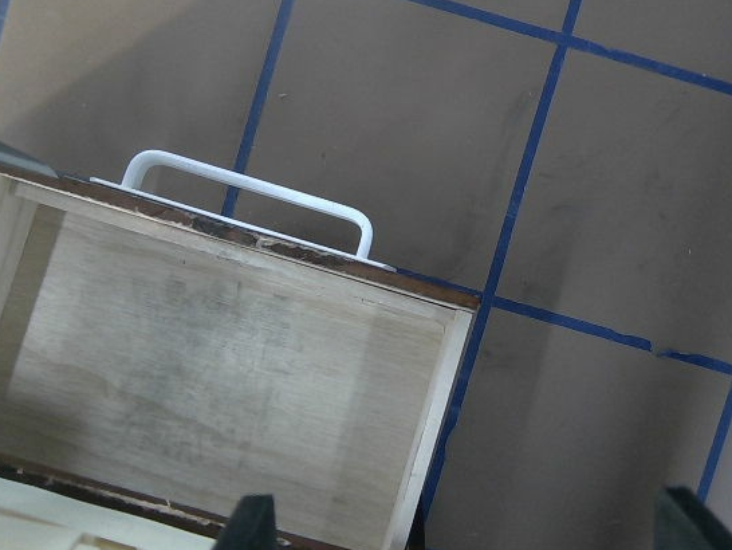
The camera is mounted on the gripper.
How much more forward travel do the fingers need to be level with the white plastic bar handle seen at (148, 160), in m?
0.253 metres
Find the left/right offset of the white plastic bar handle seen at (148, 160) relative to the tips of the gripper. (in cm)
18.7 centimetres to the left
